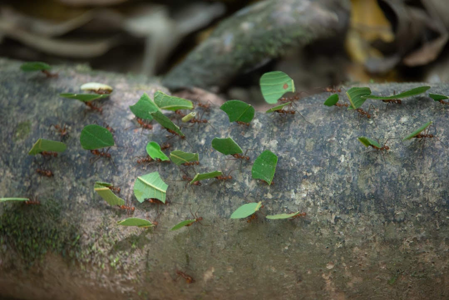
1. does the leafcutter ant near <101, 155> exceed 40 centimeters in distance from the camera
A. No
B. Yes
A
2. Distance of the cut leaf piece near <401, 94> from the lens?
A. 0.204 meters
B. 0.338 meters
A
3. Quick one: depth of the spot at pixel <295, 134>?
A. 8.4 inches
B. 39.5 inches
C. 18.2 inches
A
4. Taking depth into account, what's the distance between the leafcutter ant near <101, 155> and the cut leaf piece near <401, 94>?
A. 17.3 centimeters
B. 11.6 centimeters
B
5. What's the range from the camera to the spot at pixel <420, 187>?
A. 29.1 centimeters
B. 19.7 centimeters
B
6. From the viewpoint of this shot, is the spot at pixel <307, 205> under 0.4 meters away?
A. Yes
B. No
A
